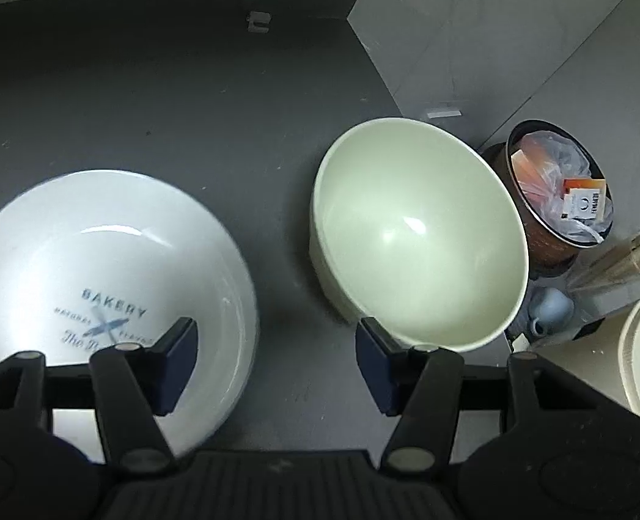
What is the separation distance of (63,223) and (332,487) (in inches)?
9.45

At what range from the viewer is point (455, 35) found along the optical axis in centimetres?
51.5

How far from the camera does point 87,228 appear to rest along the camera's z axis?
0.245 m

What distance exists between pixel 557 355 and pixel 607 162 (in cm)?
39.5

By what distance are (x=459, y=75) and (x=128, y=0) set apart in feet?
1.568

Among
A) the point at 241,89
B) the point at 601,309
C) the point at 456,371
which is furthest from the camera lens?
the point at 601,309

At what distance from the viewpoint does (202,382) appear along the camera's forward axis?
0.795 feet

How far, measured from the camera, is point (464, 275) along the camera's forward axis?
286 mm

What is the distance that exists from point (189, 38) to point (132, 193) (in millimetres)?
161

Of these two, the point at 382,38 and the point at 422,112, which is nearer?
the point at 382,38

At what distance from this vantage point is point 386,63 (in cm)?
52.6

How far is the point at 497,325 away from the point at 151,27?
33.1 cm

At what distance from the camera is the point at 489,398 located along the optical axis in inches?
3.78

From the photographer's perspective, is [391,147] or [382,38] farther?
[382,38]

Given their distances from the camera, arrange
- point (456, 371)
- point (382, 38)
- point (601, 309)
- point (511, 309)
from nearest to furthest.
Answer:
point (456, 371)
point (511, 309)
point (382, 38)
point (601, 309)

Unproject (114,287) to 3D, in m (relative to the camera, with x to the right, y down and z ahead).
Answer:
(-0.116, 0.017, 0.246)

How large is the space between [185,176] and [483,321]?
0.205m

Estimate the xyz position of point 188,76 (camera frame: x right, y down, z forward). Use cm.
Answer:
(-9.8, -13.7, 32.0)

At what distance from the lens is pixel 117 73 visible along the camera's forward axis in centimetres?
30.0

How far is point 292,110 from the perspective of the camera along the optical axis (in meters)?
0.340

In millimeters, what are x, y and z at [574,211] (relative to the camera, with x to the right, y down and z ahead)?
(350, -59, 566)

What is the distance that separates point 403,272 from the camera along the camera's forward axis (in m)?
0.309

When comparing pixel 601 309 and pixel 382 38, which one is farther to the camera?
pixel 601 309
